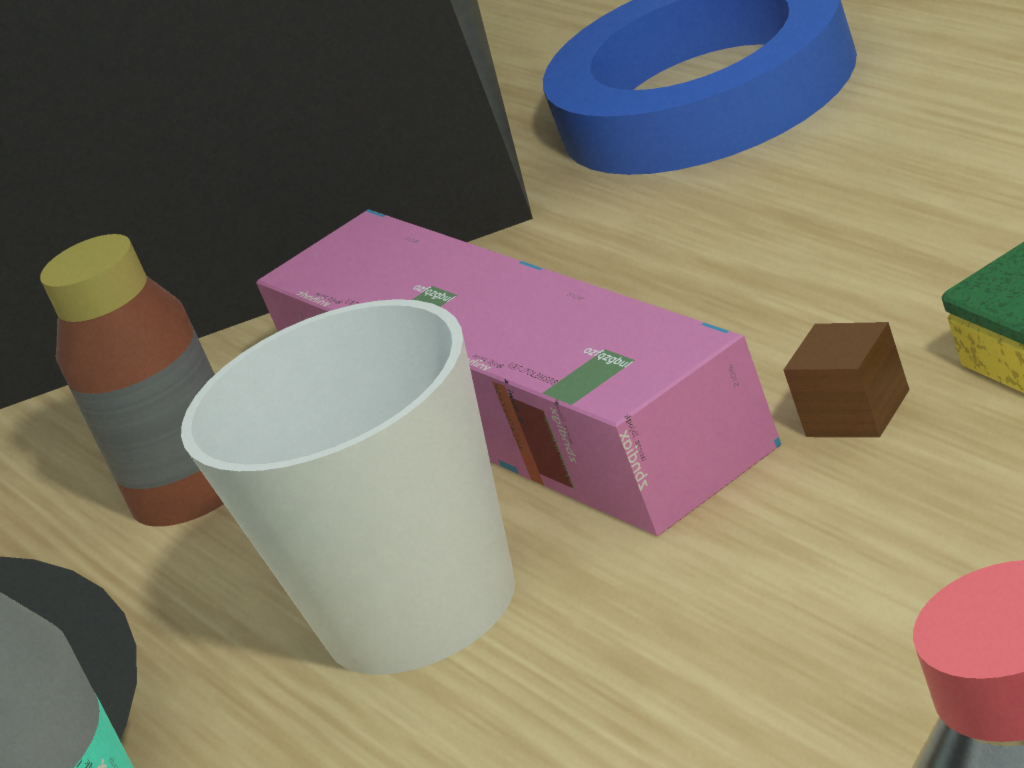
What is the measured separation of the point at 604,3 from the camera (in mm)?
1114

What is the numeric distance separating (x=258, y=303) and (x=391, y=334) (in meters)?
0.21

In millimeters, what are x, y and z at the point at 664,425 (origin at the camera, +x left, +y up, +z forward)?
(-42, -12, 754)

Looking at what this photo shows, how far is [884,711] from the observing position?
664 millimetres

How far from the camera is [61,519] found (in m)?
0.89

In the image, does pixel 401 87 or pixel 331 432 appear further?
pixel 401 87

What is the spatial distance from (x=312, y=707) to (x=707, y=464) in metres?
0.13

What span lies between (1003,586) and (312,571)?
318 mm

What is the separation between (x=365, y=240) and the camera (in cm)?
90.0

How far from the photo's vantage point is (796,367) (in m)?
0.77

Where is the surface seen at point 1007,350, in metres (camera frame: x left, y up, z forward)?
(-0.138, 0.009, 0.754)

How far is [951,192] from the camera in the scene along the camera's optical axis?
34.52 inches

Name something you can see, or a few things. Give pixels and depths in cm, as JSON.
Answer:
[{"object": "box", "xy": [559, 367], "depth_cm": 78.2}, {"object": "cup", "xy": [371, 502], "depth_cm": 71.1}]

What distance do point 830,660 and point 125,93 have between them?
36.2cm

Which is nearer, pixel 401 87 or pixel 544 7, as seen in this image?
pixel 401 87

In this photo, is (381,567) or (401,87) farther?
(401,87)

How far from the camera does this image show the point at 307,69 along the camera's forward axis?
3.051 ft

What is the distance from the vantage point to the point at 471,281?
2.783 feet
